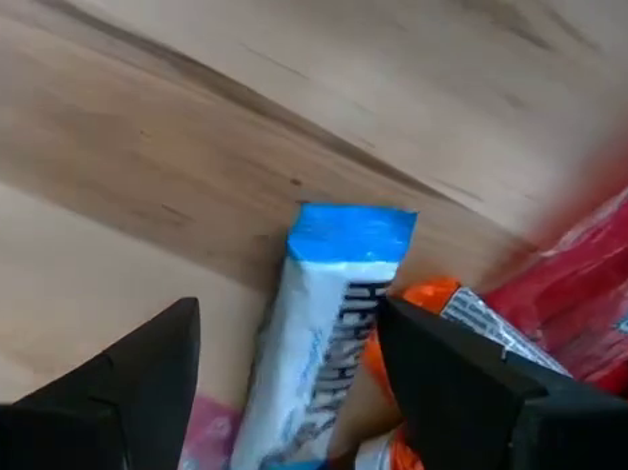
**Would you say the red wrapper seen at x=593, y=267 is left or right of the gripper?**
Right

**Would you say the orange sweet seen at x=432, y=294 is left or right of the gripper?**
Right

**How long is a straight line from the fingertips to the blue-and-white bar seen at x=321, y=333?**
About 0.008 m

